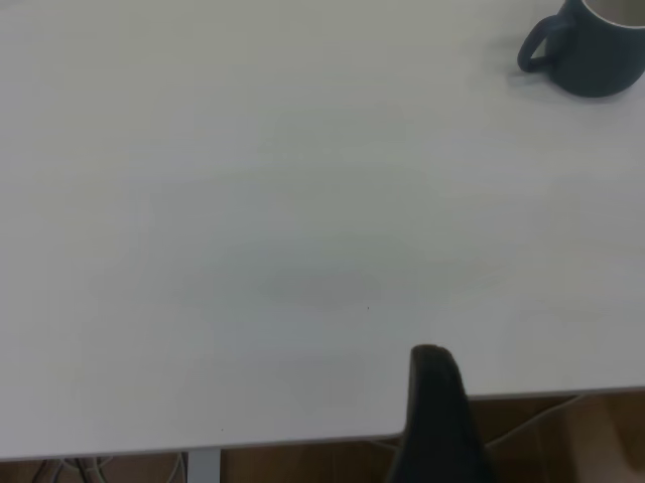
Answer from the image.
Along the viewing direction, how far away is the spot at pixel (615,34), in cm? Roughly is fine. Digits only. 50
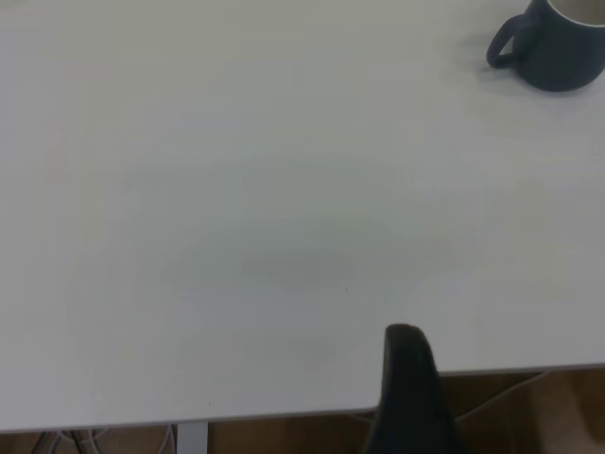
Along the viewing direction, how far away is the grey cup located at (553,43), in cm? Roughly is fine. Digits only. 52
